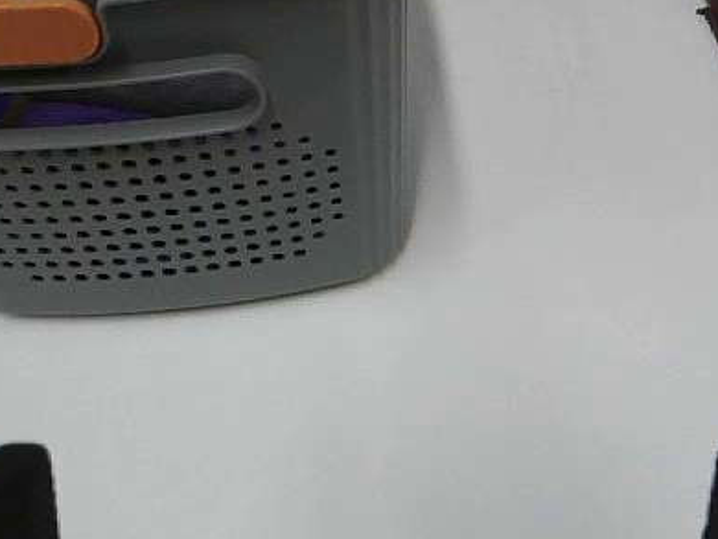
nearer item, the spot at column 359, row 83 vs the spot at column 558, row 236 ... spot at column 359, row 83
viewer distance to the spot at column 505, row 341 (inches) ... 16.6
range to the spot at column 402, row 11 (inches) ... 13.6
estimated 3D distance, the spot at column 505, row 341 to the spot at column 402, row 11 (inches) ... 6.3
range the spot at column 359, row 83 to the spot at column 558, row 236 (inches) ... 6.4
